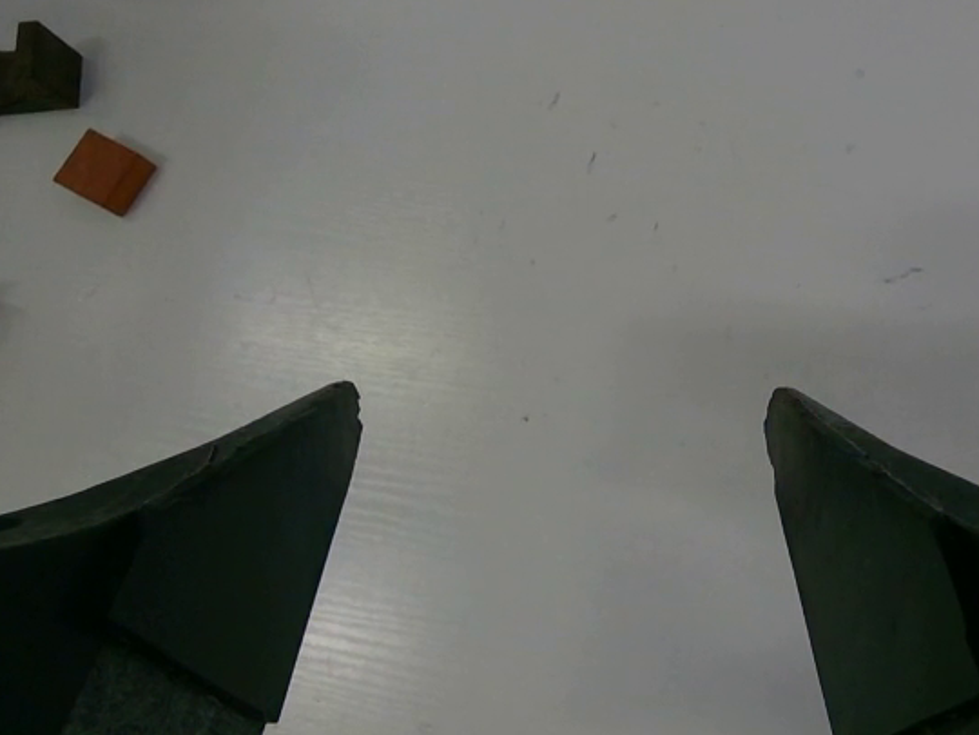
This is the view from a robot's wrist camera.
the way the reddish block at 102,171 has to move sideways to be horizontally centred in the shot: right.
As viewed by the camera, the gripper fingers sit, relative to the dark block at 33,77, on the right.
